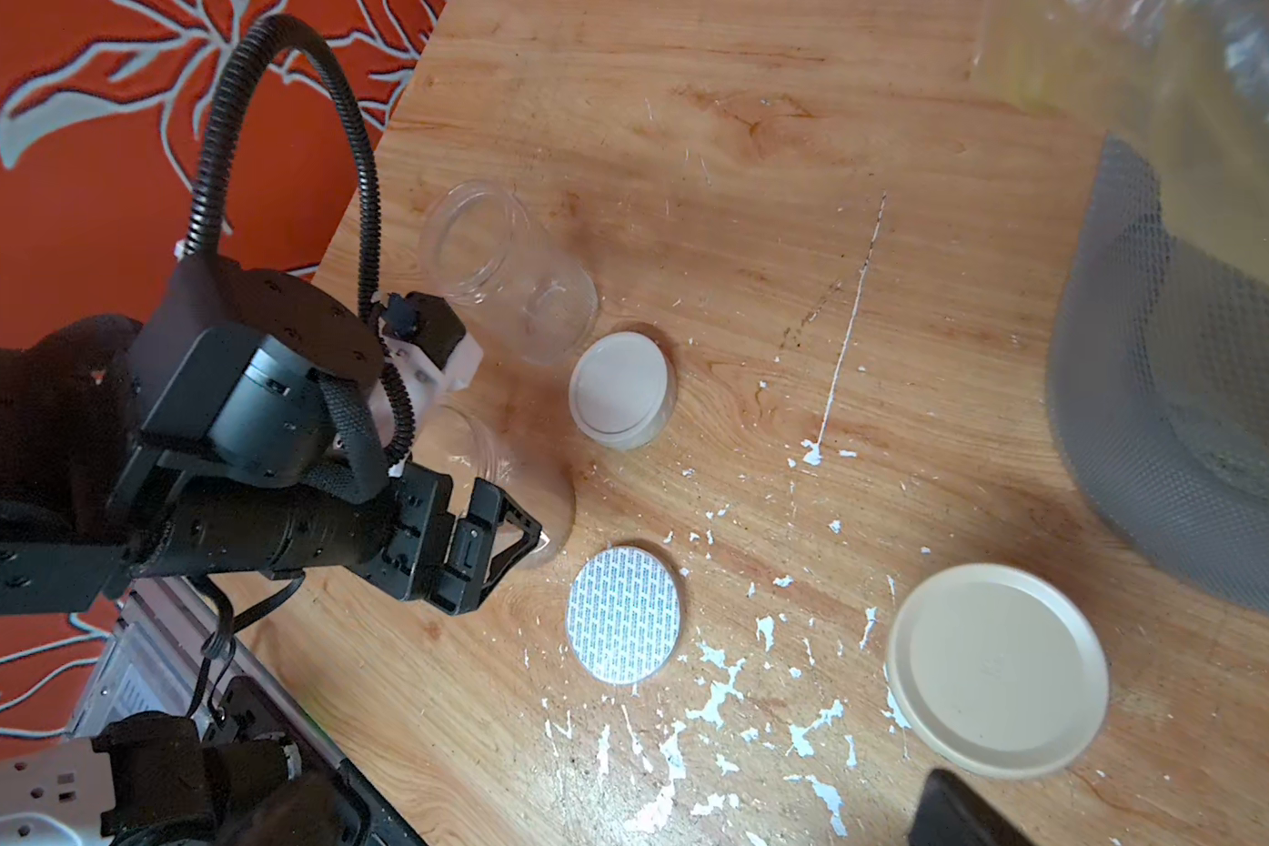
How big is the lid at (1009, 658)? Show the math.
Physical size ≈ 8.1 cm
Endpoints: (927, 741), (1069, 600)
Size in pixels = sqrt((1069 - 927)^2 + (741 - 600)^2) = 200 px
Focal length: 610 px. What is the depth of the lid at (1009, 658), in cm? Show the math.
Distance from the camera = focal length * physical size / size in pixels = 610 * 8.1 / 200 = 24.7 cm
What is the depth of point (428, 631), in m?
0.486
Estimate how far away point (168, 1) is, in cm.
53.5
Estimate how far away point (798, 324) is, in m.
0.418
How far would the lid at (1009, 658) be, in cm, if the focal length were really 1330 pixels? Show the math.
Distance from the camera = focal length * physical size / size in pixels = 1330 * 8.1 / 200 = 53.9 cm
